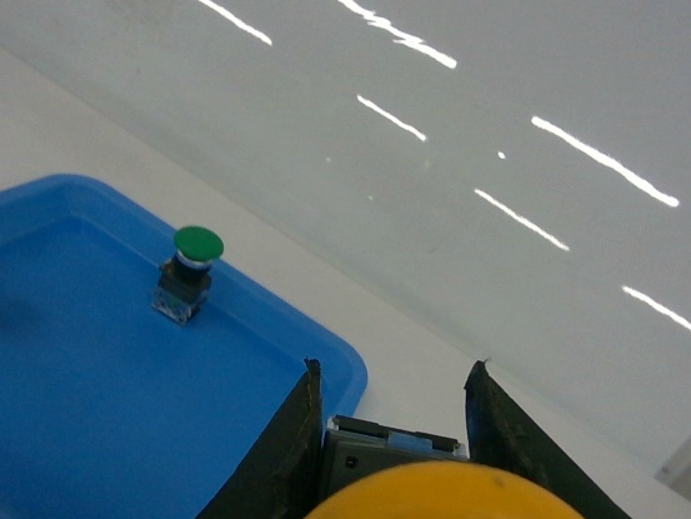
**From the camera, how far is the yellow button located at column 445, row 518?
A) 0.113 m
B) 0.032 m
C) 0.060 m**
C

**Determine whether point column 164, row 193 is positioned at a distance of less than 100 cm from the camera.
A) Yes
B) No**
A

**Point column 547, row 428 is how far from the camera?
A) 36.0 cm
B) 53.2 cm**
B

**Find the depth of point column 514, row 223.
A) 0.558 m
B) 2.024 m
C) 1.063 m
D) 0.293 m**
A

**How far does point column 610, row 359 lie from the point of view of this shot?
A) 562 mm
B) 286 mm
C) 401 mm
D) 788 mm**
A

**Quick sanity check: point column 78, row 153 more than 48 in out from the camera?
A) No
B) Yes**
A

